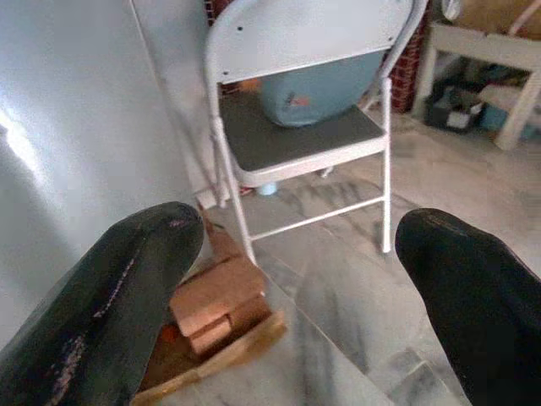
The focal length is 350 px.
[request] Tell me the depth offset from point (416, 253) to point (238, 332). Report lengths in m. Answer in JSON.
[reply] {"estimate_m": 0.726}
